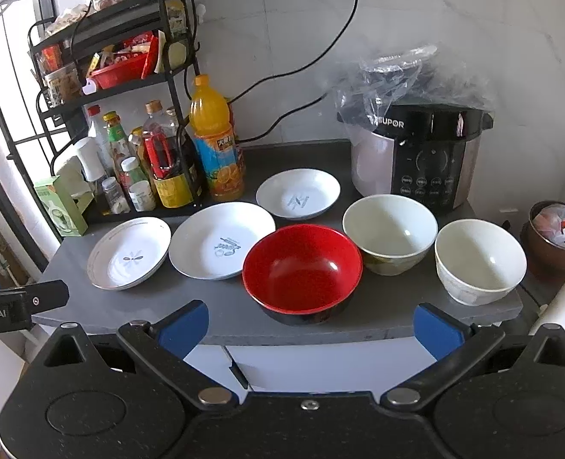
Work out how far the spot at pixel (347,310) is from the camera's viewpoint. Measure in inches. The camera is 18.6 in from the spot at pixel (347,310).
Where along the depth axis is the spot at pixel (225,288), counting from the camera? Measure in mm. 541 mm, roughly.
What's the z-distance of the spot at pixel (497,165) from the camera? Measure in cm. Close to 80.5 cm.
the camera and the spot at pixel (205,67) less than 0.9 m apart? Yes.
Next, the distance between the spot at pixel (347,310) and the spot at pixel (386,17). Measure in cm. ~63.8 cm
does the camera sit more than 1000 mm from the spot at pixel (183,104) No.
